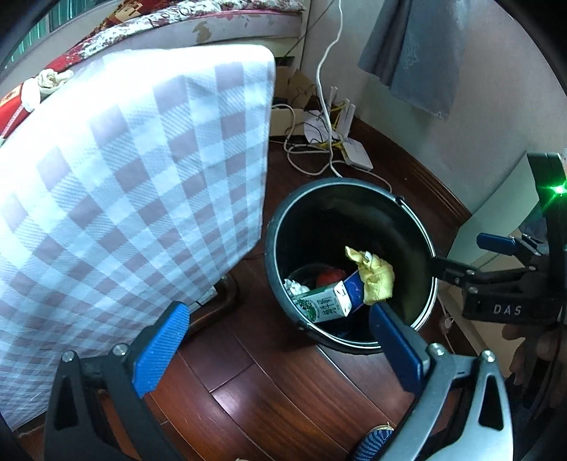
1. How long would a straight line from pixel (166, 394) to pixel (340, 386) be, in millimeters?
That's roughly 363 millimeters.
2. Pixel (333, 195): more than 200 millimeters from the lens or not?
yes
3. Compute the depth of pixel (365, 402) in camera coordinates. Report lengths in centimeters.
34.1 centimeters, roughly.
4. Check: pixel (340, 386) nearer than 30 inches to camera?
yes
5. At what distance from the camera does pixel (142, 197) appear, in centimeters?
Pixel (142, 197) sits about 9.5 centimeters away.
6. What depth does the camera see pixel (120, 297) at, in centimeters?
13.1 centimeters.
